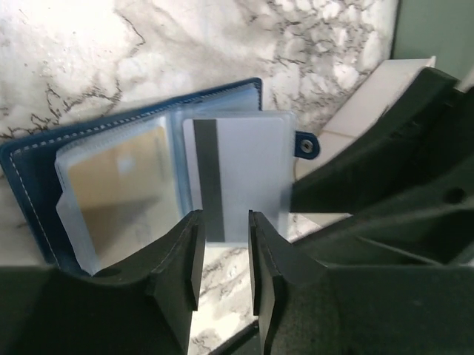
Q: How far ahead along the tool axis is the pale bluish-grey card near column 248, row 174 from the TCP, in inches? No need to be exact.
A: About 1 inch.
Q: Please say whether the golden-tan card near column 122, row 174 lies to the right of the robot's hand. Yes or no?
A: No.
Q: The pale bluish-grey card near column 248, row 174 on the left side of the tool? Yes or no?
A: No.
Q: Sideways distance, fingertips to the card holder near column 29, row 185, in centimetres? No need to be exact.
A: Left by 8 centimetres.
